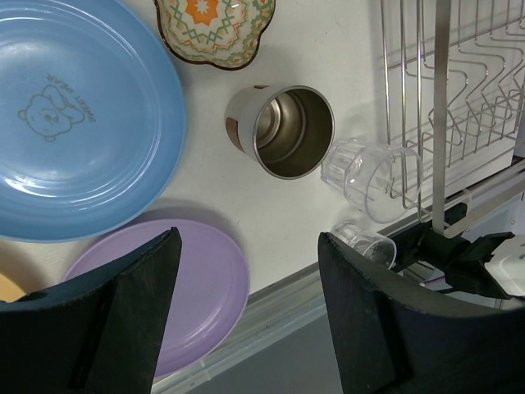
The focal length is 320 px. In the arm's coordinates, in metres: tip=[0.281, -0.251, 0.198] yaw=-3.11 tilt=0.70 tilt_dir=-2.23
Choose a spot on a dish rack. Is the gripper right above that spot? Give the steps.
Dish rack: at (441, 84)
Going straight down, the gripper lands at: (169, 159)
Error right in the image ≈ 0.226 m
Error up in the image ≈ 0.065 m
Image right, in the arm's axes = (cos(yaw), sin(yaw)) = (cos(-3.11), sin(-3.11)) = (-1.000, -0.032)
Image up, in the arm's axes = (-sin(yaw), cos(yaw)) = (0.032, -1.000)
Move = error right × image right + error up × image up = 0.226 × (-1.000, -0.032) + 0.065 × (0.032, -1.000) = (-0.224, -0.072) m
Goal = tip + move = (0.281, -0.251) + (-0.224, -0.072) = (0.057, -0.323) m
Distance to move = √((-0.224)² + (-0.072)²) = 0.235 m
Lined up (within 0.02 m)? 0.235 ≥ 0.02, so no
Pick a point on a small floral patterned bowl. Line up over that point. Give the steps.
Small floral patterned bowl: at (217, 33)
Going straight down, the gripper lands at: (169, 159)
Error right in the image ≈ 0.054 m
Error up in the image ≈ 0.105 m
Image right, in the arm's axes = (cos(yaw), sin(yaw)) = (cos(-3.11), sin(-3.11)) = (-1.000, -0.032)
Image up, in the arm's axes = (-sin(yaw), cos(yaw)) = (0.032, -1.000)
Move = error right × image right + error up × image up = 0.054 × (-1.000, -0.032) + 0.105 × (0.032, -1.000) = (-0.051, -0.107) m
Goal = tip + move = (0.281, -0.251) + (-0.051, -0.107) = (0.230, -0.358) m
Distance to move = √((-0.051)² + (-0.107)²) = 0.119 m
Lined up before the move (within 0.02 m)? 0.119 ≥ 0.02, so no
